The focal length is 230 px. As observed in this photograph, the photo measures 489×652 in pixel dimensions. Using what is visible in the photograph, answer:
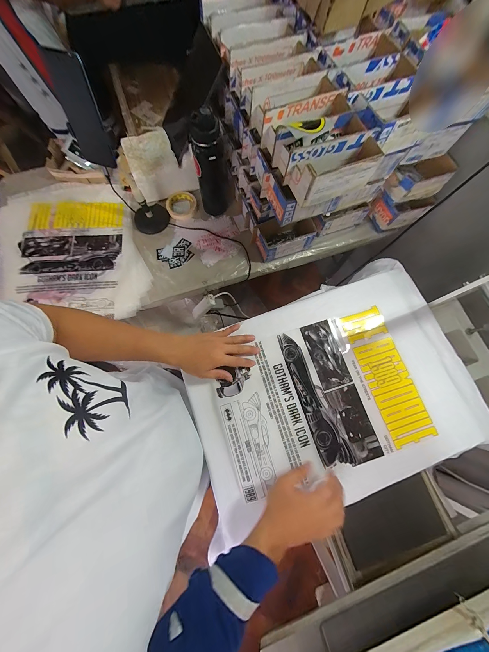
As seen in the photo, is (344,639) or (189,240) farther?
(189,240)

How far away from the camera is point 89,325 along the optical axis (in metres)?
0.38

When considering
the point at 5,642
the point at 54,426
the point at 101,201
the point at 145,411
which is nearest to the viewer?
the point at 5,642

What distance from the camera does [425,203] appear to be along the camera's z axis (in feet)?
2.42

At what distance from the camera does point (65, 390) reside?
0.20 meters

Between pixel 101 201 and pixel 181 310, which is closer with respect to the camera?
pixel 101 201

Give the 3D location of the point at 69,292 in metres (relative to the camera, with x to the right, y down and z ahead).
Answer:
(-0.510, -0.097, 0.671)

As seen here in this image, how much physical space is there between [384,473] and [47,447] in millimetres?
546

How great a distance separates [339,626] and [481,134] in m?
1.09

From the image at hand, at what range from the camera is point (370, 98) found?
47.3 cm

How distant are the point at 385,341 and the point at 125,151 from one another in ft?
2.92

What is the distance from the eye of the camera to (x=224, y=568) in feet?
1.06

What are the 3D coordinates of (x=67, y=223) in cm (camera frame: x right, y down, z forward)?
(-56.8, -32.7, 73.7)

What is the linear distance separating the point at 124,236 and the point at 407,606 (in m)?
1.07

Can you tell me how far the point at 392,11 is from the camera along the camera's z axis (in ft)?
1.77

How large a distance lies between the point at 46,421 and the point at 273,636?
55.8 cm

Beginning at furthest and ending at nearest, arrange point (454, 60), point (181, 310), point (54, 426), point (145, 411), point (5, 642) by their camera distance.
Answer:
point (181, 310)
point (454, 60)
point (145, 411)
point (54, 426)
point (5, 642)

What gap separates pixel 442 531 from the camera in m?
0.50

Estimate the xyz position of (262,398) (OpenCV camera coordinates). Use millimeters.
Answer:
(37, 151, 479)

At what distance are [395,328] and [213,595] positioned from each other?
57.2 centimetres

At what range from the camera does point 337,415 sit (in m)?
0.47

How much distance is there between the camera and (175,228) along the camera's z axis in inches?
29.75

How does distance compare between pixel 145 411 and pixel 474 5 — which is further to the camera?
pixel 474 5
